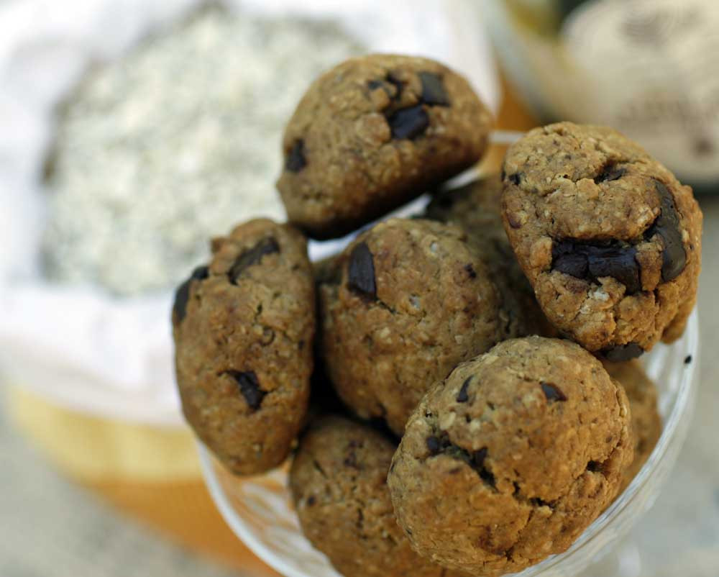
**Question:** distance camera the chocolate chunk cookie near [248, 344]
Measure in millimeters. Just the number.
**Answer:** 272

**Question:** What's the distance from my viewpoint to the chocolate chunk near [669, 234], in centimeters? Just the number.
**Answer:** 25

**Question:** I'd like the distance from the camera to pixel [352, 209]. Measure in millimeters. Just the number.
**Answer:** 287

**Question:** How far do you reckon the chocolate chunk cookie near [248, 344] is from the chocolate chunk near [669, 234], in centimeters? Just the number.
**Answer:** 9

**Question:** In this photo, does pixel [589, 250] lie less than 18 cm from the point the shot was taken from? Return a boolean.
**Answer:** False

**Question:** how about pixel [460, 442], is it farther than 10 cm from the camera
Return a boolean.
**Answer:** True

